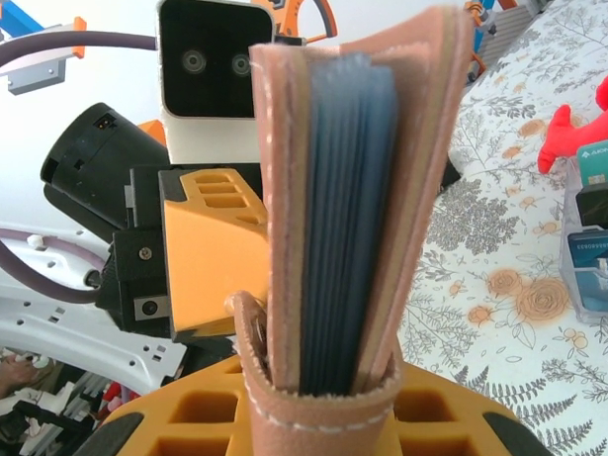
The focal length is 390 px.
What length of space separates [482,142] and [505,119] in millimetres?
43

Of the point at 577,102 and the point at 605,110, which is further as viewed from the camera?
the point at 577,102

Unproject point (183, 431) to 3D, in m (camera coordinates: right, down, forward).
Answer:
(-0.018, 0.031, 0.059)

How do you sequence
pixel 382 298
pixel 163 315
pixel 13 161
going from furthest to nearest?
1. pixel 13 161
2. pixel 163 315
3. pixel 382 298

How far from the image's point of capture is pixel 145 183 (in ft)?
0.484

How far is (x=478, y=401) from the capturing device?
0.217ft

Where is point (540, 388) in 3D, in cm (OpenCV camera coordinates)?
(17.6, 11.9, 28.6)

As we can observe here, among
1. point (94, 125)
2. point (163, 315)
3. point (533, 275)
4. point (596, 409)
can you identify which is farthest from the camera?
point (533, 275)

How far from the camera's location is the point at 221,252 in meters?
0.094

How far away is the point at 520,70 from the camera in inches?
22.13

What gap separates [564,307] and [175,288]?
324 mm

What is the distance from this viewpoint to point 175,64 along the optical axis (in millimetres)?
143

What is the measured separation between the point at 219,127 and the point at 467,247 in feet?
1.147

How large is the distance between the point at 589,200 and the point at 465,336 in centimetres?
15.6

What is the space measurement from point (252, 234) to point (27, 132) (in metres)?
0.662

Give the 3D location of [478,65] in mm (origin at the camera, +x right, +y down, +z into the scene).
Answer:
(326, -302, 715)

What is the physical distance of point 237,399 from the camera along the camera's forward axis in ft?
0.227

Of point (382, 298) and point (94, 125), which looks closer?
point (382, 298)

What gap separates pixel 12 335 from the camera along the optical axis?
365 mm

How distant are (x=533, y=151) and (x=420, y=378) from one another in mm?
455

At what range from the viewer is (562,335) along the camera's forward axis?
11.69 inches

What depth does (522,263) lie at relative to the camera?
362 millimetres

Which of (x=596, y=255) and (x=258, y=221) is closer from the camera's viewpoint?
(x=258, y=221)
